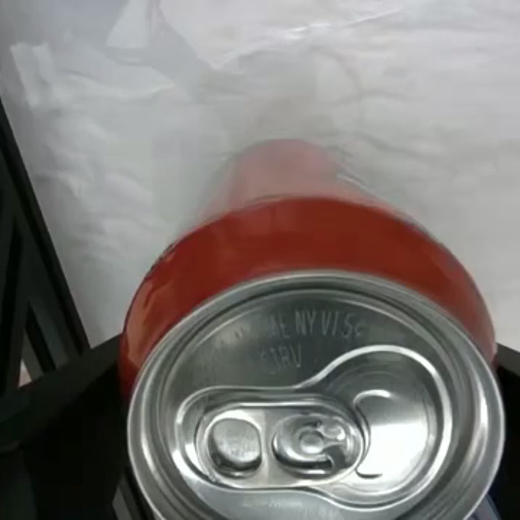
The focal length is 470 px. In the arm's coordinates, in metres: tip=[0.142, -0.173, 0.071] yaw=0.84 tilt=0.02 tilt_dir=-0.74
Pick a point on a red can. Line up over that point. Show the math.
Red can: at (309, 390)
Where the gripper would land: (291, 346)
Gap right in the picture: about 0.000 m
Gap up in the picture: about 0.013 m, ignoring height (the point only appears below the landing spot because of the viewpoint)
Picture right, in the arm's axes = (cos(yaw), sin(yaw)) = (cos(0.84), sin(0.84)) = (0.667, 0.745)
Picture up, in the arm's axes = (-sin(yaw), cos(yaw)) = (-0.745, 0.667)
Move = gap right * picture right + gap up * picture up = 0.000 * (0.667, 0.745) + 0.013 * (-0.745, 0.667) = (-0.010, 0.009) m
Target = tip + move = (0.142, -0.173) + (-0.010, 0.009) = (0.132, -0.164) m
Length of the move = sqrt((-0.010)^2 + 0.009^2) = 0.013 m
Lined up to begin with (within 0.02 m)? 0.013 < 0.02, so yes
